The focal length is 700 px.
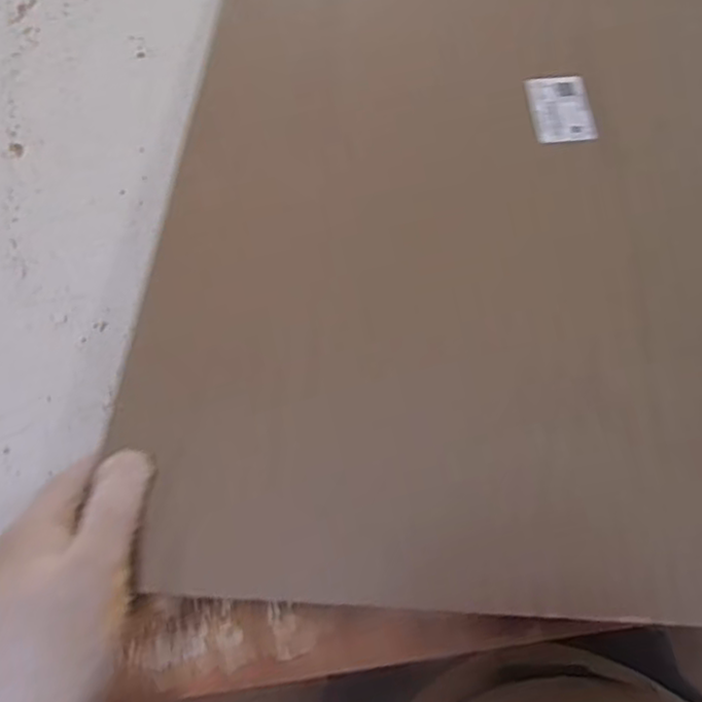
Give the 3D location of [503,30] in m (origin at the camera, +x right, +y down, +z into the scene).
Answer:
(0.124, -0.259, 0.521)

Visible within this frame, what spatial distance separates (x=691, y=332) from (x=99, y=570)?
1.173ft

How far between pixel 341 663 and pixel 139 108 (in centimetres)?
43.8

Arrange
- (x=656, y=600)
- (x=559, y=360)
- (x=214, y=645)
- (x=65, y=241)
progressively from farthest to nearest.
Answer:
(x=65, y=241), (x=214, y=645), (x=559, y=360), (x=656, y=600)

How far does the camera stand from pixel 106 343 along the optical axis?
1.762 ft

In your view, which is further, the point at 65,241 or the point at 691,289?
the point at 65,241

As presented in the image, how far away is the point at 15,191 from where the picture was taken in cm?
55.8

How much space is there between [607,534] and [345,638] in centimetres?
19.4

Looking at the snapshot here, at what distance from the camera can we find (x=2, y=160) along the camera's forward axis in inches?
22.17

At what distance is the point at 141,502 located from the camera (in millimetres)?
406

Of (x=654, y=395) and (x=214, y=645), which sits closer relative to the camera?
(x=654, y=395)

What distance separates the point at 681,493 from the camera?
39.3 centimetres

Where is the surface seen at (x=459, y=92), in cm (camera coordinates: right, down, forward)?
(8.4, -19.9, 50.5)

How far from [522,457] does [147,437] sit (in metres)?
0.214

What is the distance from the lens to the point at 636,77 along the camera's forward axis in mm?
481

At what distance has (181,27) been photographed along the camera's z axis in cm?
58.0

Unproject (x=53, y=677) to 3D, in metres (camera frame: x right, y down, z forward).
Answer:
(-0.131, 0.143, 0.357)

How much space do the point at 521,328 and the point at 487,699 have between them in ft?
0.752

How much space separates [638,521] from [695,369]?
99 mm

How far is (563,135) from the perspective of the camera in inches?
18.78

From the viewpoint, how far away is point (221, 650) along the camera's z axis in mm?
488

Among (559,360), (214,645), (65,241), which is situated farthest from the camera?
(65,241)
